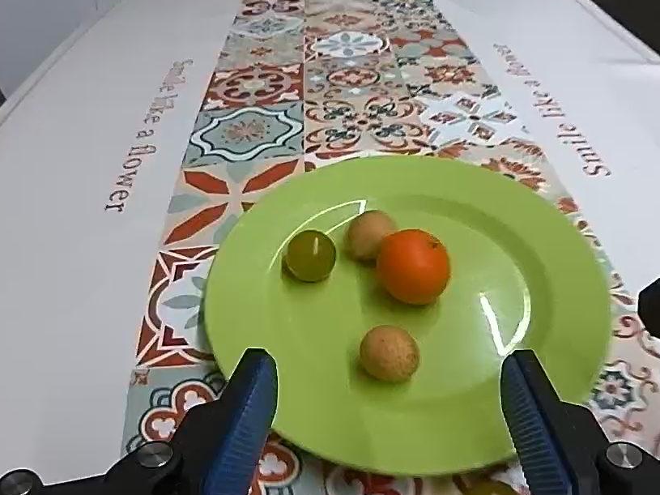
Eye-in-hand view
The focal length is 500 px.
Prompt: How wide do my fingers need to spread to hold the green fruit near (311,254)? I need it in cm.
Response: 3 centimeters

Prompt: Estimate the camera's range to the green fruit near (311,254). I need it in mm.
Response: Its depth is about 267 millimeters.

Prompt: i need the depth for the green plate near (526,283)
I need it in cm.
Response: I'd say 28 centimeters.

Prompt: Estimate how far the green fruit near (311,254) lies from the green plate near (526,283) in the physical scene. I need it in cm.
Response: Straight line: 12 centimeters.

